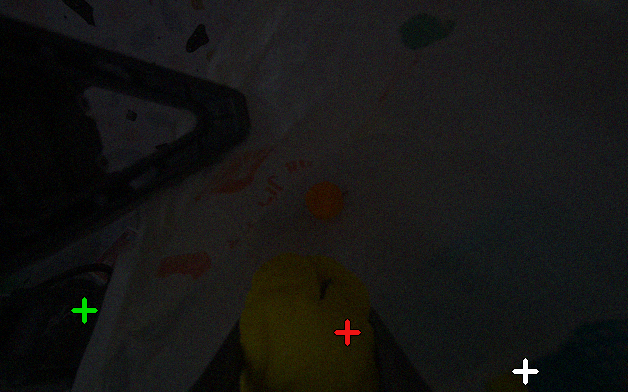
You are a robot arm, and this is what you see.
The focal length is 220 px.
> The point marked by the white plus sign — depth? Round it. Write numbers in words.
Eight inches.
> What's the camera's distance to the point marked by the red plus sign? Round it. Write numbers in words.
Three inches.
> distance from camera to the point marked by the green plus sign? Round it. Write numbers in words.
Nine inches.
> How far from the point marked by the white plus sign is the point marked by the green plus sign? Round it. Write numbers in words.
Seventeen inches.
